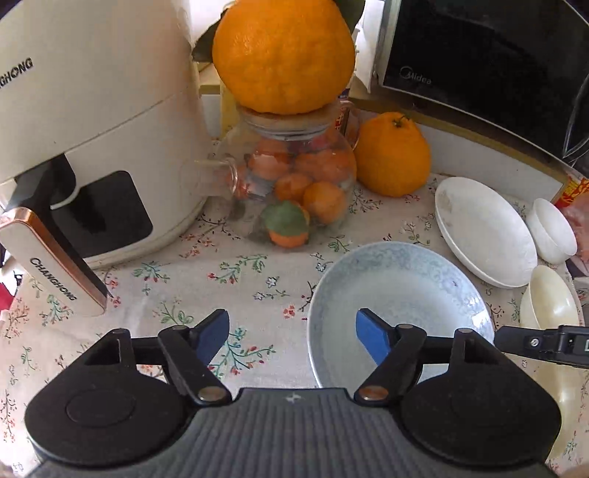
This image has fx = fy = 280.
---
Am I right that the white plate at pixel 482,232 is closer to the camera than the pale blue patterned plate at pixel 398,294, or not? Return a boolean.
false
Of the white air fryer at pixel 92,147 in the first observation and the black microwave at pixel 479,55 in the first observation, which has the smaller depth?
the white air fryer
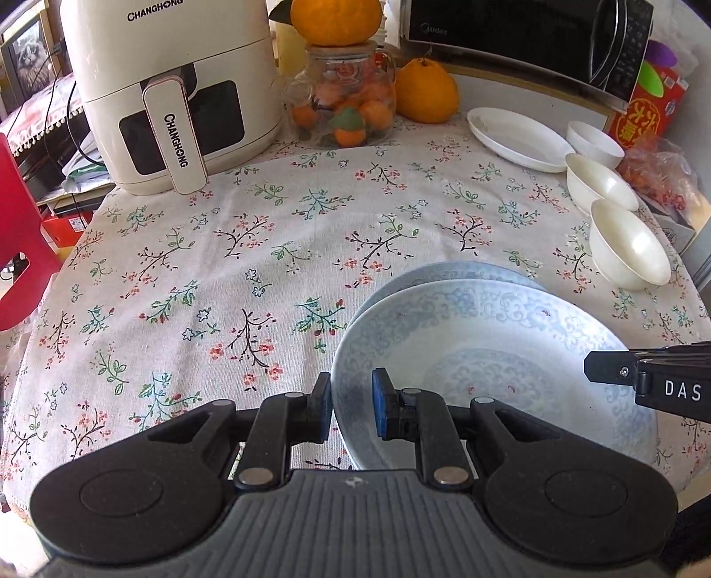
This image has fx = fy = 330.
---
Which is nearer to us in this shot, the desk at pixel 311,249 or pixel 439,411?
pixel 439,411
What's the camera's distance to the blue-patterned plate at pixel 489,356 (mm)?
approx. 186 millimetres
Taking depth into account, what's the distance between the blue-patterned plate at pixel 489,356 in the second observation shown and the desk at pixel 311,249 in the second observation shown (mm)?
approx. 156 millimetres
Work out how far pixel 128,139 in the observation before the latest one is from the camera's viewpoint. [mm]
approx. 148 millimetres
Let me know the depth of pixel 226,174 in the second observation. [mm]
approx. 317 millimetres
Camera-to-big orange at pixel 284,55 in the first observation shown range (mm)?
approx. 120 millimetres
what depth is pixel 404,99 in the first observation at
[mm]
approx. 330 millimetres
